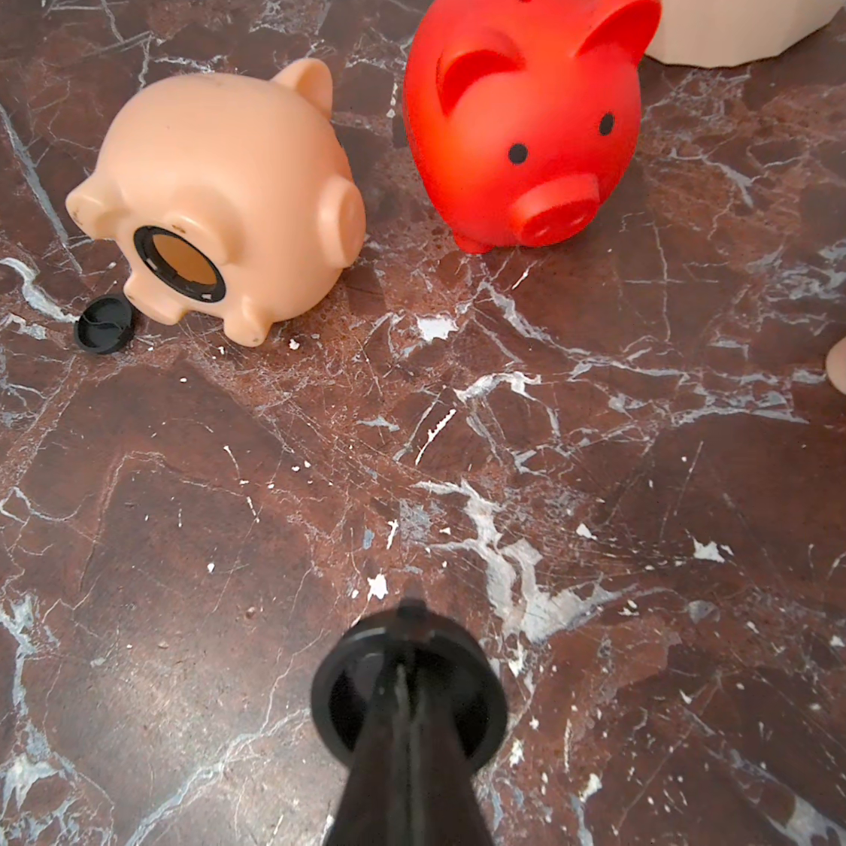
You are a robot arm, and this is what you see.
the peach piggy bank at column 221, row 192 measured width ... 11.2 cm.
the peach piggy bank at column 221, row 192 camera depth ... 20.5 cm.
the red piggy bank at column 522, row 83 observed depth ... 19.2 cm.
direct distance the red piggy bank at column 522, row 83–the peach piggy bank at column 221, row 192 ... 12.4 cm.
